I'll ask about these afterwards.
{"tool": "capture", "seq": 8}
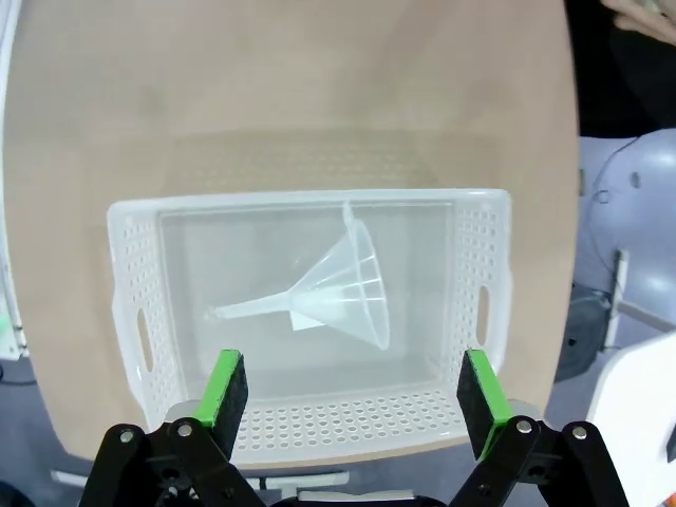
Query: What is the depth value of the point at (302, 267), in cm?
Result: 32.9 centimetres.
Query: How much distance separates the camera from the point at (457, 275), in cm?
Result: 34.7 centimetres.
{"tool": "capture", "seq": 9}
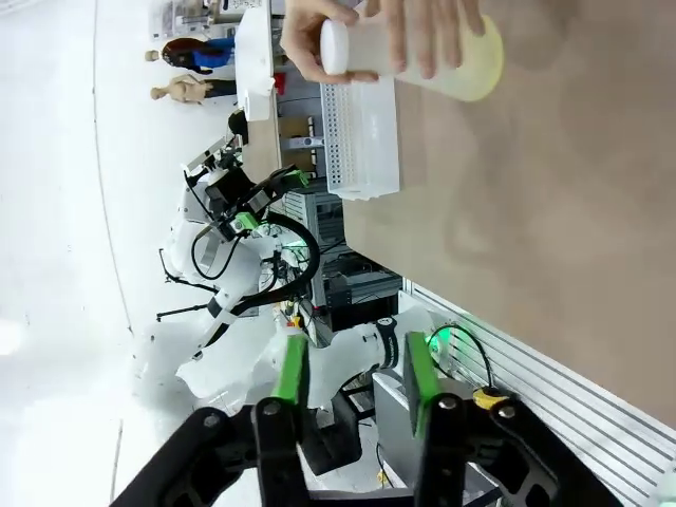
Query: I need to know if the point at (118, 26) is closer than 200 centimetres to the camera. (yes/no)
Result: No.
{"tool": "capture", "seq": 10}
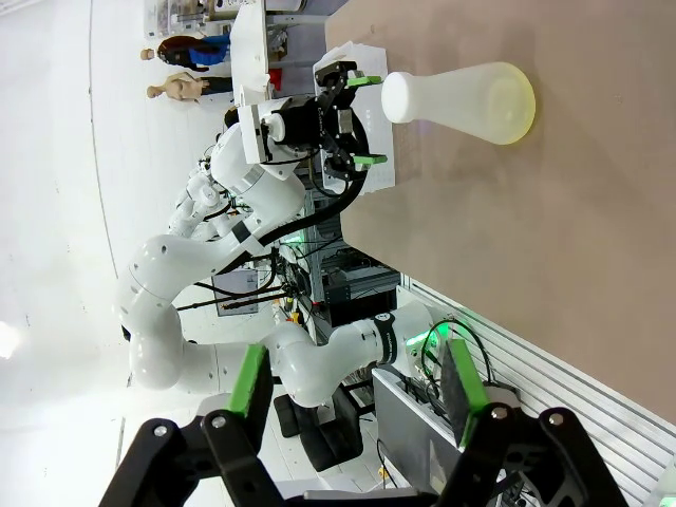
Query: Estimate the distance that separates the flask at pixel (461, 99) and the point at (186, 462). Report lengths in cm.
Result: 37.3 centimetres.
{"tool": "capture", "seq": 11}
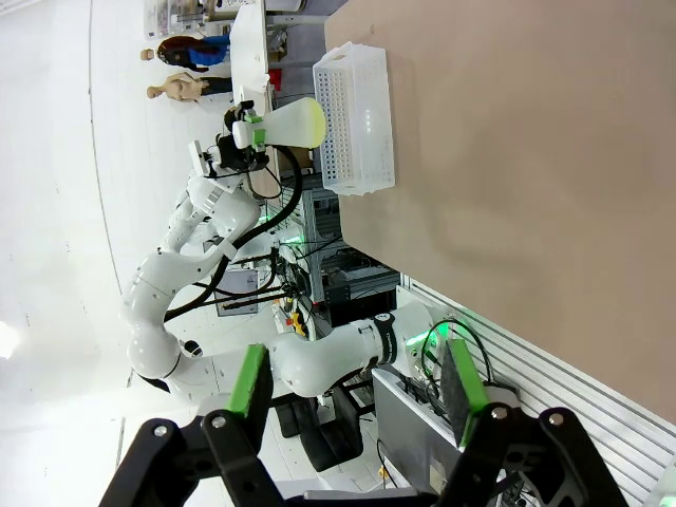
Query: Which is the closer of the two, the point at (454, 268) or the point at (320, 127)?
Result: The point at (454, 268).
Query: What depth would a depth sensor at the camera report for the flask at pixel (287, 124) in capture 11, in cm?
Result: 69.2 centimetres.
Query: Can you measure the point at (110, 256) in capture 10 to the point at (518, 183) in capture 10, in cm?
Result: 464.2 centimetres.
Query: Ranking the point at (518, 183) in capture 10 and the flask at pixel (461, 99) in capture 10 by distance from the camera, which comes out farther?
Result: The point at (518, 183) in capture 10.
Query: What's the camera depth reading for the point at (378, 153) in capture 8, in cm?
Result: 32.1 centimetres.
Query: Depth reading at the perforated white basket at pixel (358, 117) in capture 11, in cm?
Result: 65.4 centimetres.
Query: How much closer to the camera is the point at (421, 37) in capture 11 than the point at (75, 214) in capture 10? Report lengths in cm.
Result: 322.5 centimetres.
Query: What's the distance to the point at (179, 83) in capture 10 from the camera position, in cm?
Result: 368.7 centimetres.
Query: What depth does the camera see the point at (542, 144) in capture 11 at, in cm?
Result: 38.6 centimetres.
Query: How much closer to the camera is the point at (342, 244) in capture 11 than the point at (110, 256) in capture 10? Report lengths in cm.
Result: 200.9 centimetres.
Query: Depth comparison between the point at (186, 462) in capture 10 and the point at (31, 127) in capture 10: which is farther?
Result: The point at (31, 127) in capture 10.
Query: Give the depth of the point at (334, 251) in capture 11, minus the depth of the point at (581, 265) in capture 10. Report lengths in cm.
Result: 162.4 centimetres.
